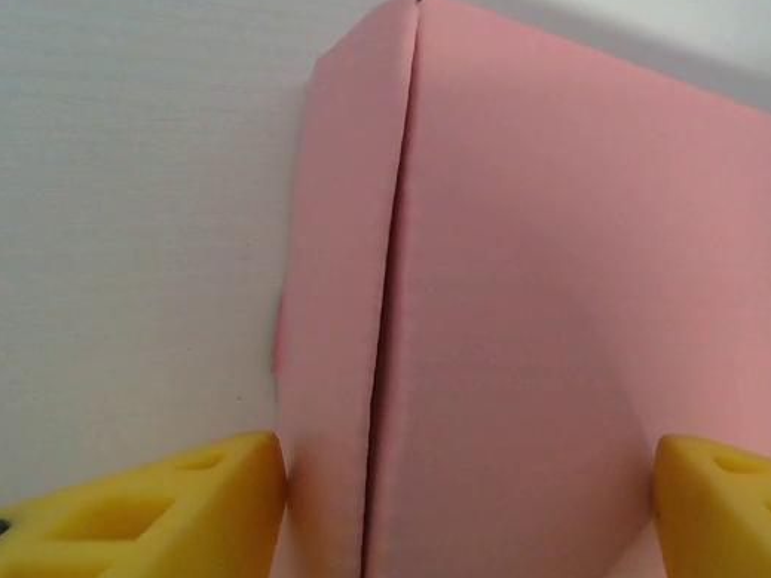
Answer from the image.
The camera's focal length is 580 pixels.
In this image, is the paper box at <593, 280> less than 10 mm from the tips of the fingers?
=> no
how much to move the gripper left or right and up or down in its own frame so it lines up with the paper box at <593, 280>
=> 18 mm to the right, 26 mm up
